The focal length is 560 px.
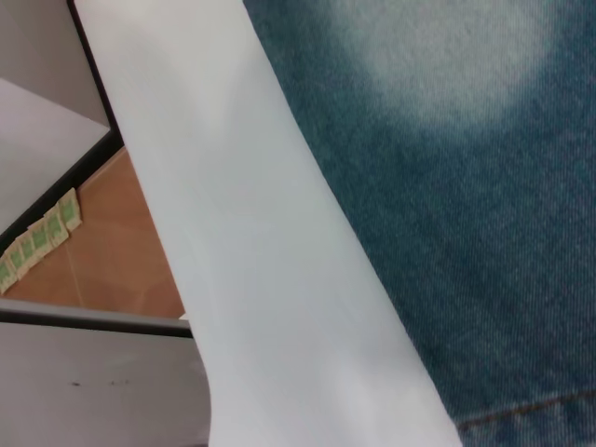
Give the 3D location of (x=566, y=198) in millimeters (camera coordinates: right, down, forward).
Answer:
(99, -10, 215)

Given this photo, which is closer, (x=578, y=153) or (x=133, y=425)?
(x=578, y=153)

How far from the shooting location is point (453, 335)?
22.1cm

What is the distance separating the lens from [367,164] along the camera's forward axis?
0.26 m

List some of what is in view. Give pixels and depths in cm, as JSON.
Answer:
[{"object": "hem stitching", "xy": [532, 408], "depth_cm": 20.1}]

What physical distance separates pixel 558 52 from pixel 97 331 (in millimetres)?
488

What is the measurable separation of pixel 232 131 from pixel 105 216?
1.20 metres

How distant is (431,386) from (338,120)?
128mm

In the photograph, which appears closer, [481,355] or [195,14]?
[481,355]

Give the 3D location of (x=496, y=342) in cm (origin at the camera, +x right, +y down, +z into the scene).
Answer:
(7.2, 4.4, 21.3)

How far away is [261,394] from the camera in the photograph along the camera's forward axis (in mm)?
253

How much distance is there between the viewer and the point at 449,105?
0.25 meters

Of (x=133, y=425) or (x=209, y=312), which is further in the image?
(x=133, y=425)

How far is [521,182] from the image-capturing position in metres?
0.22

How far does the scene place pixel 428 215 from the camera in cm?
23.9

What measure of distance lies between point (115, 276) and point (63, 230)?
24.4cm

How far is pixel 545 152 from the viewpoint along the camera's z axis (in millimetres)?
223

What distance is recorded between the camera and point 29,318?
0.51 m
